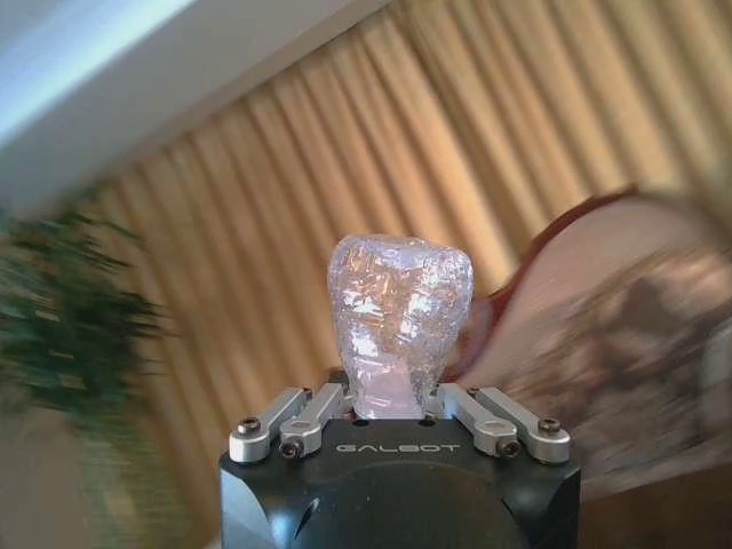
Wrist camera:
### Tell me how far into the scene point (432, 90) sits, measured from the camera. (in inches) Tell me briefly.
Point (432, 90) is at a depth of 69.7 in.

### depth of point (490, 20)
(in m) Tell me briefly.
Seen from the camera, point (490, 20) lies at a depth of 1.725 m.

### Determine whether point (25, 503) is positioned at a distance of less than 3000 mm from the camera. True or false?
True.

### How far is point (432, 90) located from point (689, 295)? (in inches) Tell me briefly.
A straight line from point (432, 90) to point (689, 295) would be 46.6 in long.

